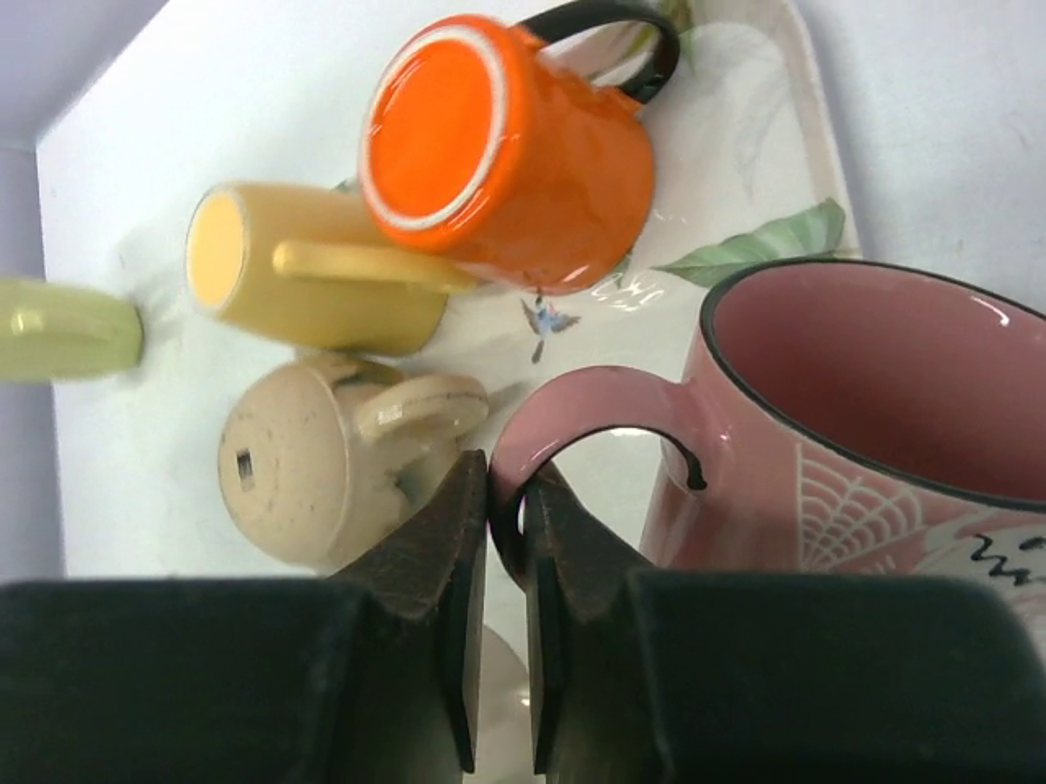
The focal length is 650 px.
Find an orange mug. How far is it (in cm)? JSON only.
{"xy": [510, 167], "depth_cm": 20.1}
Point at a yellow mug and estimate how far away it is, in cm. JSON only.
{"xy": [288, 262], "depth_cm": 26.1}
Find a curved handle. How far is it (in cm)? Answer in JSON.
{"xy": [561, 412], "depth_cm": 12.4}
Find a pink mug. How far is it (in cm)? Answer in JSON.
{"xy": [855, 412], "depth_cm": 17.5}
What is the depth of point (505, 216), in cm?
21.4
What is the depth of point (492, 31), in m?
0.20
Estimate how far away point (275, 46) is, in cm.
43.3
